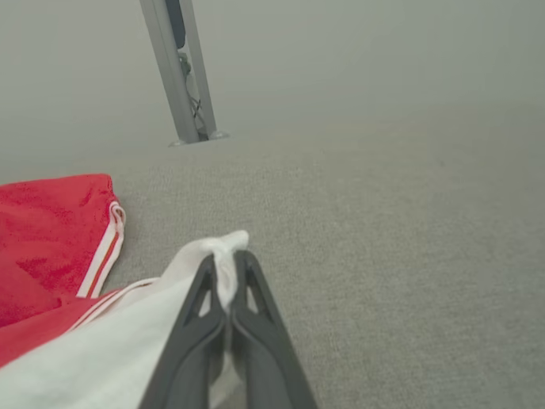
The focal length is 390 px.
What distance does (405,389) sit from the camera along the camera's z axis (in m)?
0.168

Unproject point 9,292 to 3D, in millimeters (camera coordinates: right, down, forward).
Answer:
(-136, 45, 186)

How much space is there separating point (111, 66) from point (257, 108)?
0.809 ft

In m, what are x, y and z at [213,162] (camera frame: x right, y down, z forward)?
(-0.054, -0.038, 0.352)

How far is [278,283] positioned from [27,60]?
0.588 metres

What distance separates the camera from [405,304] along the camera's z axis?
0.203m

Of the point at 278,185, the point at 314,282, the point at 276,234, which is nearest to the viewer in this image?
the point at 314,282

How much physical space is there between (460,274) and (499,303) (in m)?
0.023

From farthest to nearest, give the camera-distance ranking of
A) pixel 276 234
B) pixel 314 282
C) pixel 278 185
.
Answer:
pixel 278 185, pixel 276 234, pixel 314 282

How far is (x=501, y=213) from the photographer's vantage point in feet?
0.851

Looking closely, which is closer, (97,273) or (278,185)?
(97,273)

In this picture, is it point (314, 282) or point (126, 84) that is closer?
point (314, 282)

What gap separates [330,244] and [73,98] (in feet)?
1.837

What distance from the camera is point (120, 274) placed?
0.232 meters

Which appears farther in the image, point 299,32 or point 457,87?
point 457,87

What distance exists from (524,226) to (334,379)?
158 mm

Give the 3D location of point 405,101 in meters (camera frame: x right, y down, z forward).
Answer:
(0.220, -0.173, 0.703)

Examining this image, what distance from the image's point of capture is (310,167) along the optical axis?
0.325 m

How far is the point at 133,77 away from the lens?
619 millimetres

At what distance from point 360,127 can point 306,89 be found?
0.315m

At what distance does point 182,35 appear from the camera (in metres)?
0.603

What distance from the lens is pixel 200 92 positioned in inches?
25.86

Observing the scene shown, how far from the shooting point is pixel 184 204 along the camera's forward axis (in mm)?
292
